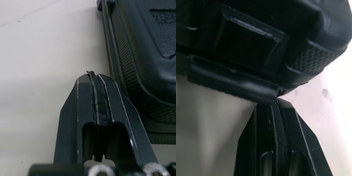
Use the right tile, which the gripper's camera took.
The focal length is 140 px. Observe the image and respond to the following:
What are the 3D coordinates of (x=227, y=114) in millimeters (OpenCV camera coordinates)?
(-20, 15, 78)

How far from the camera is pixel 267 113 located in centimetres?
7.2

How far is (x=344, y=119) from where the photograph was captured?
119 millimetres

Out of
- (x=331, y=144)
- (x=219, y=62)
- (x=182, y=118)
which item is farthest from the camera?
(x=331, y=144)

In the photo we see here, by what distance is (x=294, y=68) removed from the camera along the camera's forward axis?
0.06m

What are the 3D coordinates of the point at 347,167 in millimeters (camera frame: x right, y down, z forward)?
(60, 58, 103)

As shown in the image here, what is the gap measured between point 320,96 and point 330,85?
0.02 m

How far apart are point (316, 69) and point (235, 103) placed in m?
0.05

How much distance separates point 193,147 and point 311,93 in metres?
0.09

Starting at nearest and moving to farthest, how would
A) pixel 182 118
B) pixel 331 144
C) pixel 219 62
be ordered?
pixel 219 62 → pixel 182 118 → pixel 331 144

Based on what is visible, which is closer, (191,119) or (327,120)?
(191,119)

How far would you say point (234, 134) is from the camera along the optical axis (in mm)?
76

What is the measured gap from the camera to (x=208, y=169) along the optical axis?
72 millimetres

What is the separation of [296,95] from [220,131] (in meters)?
0.06

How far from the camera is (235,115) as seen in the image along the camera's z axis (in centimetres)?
7.9

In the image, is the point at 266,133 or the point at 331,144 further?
the point at 331,144

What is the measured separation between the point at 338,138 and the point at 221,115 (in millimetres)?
89

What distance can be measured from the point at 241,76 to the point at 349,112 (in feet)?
0.36

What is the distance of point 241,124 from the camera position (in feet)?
0.25

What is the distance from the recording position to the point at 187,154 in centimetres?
7.0

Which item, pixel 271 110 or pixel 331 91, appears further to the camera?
pixel 331 91

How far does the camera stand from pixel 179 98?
77mm

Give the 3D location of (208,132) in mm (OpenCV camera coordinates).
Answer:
(-28, 23, 72)
